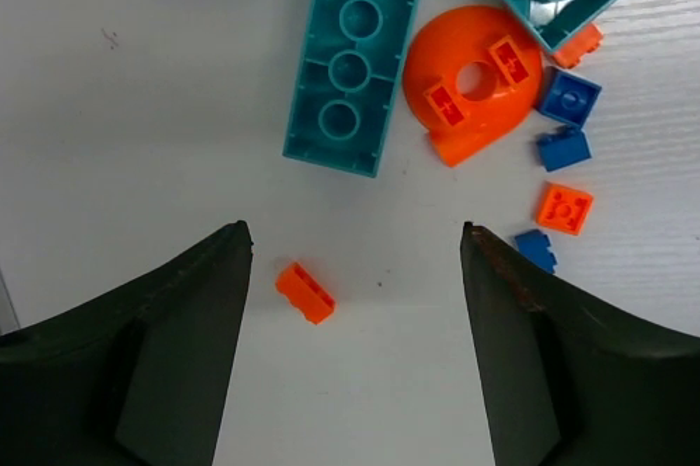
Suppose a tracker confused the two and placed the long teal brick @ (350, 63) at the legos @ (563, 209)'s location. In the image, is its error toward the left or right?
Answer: Right
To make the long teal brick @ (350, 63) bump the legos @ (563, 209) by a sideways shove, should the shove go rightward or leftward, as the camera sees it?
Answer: Rightward
